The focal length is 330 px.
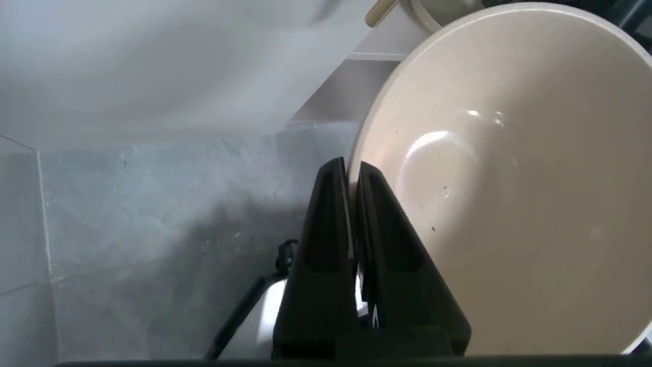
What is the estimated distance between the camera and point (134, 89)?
0.33 metres

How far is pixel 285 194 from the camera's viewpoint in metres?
0.77

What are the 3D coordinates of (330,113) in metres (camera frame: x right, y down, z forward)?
(0.012, -0.154, 0.688)

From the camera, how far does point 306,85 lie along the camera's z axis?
42.5 centimetres

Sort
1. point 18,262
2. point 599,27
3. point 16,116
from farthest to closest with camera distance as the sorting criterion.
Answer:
point 18,262, point 16,116, point 599,27

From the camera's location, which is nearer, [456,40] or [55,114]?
[456,40]

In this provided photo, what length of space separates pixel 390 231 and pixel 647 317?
0.408 feet

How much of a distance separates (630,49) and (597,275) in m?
0.10

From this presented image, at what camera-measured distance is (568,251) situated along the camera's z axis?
0.511 ft

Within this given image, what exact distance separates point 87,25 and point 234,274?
0.58 m

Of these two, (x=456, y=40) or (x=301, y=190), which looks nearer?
(x=456, y=40)

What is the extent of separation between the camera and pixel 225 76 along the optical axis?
1.144ft

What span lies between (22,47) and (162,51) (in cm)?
8.8

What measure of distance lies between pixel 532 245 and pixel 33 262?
2.296ft

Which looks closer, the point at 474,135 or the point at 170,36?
the point at 474,135

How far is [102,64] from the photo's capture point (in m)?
0.27

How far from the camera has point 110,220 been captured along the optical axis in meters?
0.62

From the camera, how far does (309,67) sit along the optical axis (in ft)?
1.21

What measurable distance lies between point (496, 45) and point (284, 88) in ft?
1.07

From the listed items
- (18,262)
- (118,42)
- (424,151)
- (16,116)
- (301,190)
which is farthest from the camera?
(301,190)

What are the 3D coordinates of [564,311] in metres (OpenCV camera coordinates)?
(0.107, 0.055, 0.146)

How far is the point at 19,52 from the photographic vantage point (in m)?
0.23

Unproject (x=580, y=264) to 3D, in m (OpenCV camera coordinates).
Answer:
(0.118, 0.036, 0.152)
